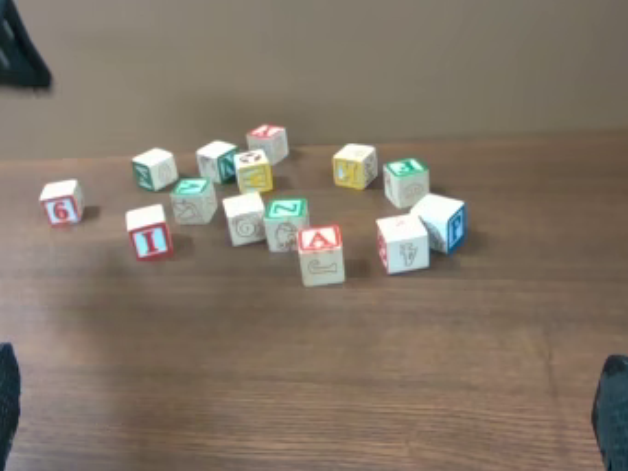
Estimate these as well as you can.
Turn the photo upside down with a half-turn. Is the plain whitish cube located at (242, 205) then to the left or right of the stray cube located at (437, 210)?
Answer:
Right
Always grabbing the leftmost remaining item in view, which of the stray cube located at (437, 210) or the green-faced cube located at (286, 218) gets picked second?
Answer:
The stray cube
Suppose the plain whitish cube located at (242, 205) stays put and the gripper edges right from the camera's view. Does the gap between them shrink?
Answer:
No
